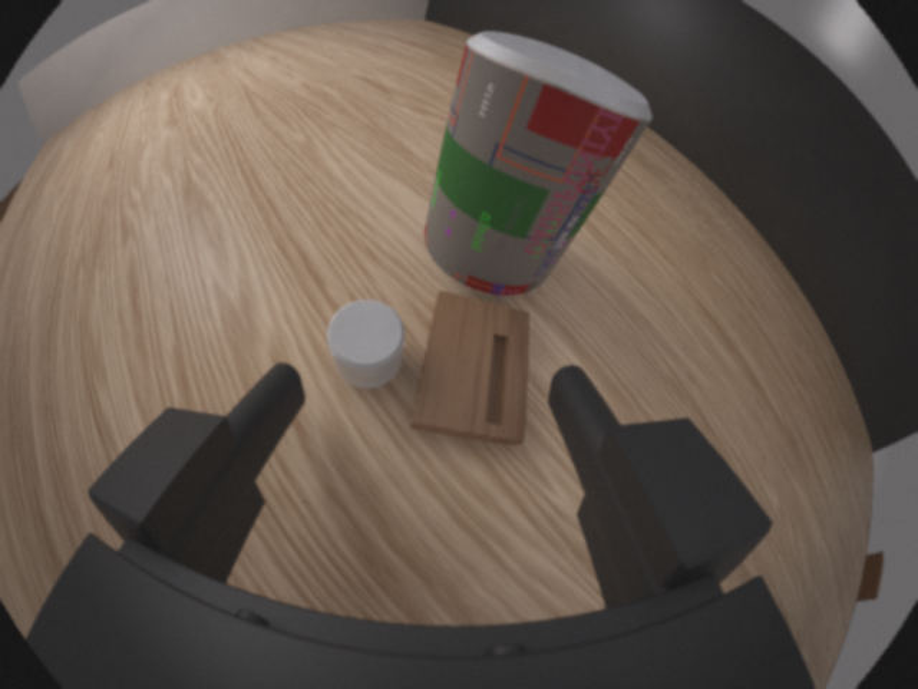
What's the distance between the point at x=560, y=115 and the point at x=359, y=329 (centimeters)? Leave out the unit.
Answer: 9.7
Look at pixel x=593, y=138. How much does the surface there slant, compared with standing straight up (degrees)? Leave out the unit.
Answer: 0
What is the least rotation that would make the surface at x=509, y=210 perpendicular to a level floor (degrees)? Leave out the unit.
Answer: 0
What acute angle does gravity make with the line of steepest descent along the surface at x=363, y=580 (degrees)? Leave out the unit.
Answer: 90
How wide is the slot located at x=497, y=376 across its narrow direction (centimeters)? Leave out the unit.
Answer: 0.7
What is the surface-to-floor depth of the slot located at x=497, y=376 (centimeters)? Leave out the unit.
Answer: 0.5
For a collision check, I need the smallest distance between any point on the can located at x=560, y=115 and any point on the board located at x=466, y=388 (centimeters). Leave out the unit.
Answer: 0.8
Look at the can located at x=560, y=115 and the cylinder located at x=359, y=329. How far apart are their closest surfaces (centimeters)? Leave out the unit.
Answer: 4.1
